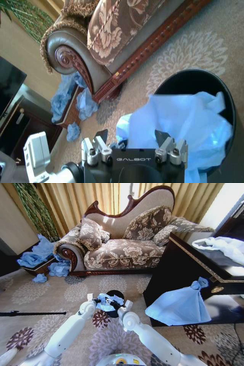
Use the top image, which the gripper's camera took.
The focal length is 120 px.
1. Need the camera-distance difference: the spot at pixel (28, 58) minus the trash bin near (179, 82). (in millimeters) Roughly is fine.
1767
2. Which has the larger depth value, the spot at pixel (176, 18) or the spot at pixel (96, 127)?
spot at pixel (96, 127)
3. What's the 3D distance the trash bin near (179, 82) to the spot at pixel (96, 127), in millimeters? Roughly is fine.
898
4. How far away from the viewer does the spot at pixel (213, 15) sit, in millimeters? Roughly is fine.
691
5. farther from camera: the spot at pixel (211, 17) or the spot at pixel (52, 127)?
spot at pixel (52, 127)
